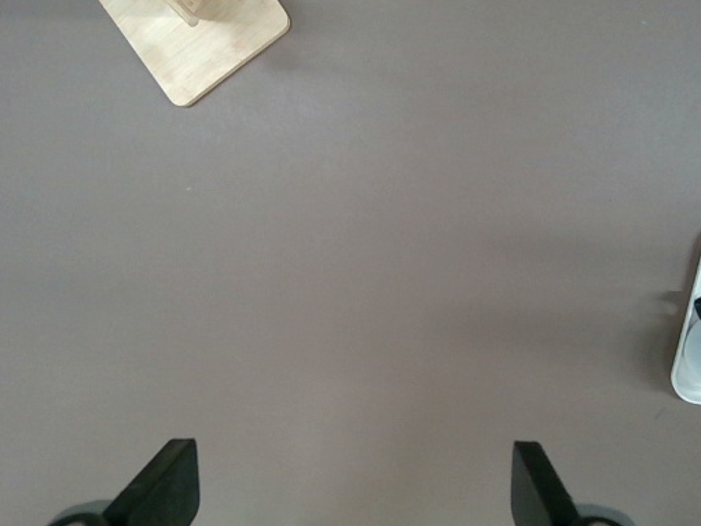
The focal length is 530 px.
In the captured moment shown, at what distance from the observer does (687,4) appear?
0.538 metres

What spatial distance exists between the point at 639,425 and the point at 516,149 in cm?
37.1

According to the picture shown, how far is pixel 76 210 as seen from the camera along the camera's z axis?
65.9cm

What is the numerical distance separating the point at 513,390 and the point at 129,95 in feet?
1.867

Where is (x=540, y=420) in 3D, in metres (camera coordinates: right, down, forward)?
(0.235, 0.195, 0.639)

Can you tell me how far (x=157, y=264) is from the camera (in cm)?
65.9

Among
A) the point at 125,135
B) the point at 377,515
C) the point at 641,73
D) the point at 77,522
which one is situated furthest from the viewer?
the point at 377,515

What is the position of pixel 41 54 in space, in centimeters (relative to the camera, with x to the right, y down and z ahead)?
(-35.0, -23.8, 63.0)

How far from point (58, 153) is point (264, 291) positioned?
0.290m

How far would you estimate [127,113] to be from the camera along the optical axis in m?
0.631

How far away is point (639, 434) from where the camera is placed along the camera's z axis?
62.8 centimetres

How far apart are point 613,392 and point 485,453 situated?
17.4 centimetres

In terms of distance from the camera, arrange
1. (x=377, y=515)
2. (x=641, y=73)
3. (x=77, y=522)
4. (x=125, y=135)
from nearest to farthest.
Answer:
1. (x=77, y=522)
2. (x=641, y=73)
3. (x=125, y=135)
4. (x=377, y=515)

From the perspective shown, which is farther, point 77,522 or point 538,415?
point 538,415

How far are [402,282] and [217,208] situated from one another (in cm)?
23.3

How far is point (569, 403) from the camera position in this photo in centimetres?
63.1

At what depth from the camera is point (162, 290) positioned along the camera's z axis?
2.181 ft

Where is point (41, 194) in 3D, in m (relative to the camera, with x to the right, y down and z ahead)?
(-0.367, -0.082, 0.660)

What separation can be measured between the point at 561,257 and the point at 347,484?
392 mm

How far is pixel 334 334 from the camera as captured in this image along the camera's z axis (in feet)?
2.131

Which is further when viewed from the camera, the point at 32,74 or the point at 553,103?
the point at 32,74

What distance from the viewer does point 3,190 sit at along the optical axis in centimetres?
66.4

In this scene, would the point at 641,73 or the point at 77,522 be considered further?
the point at 641,73
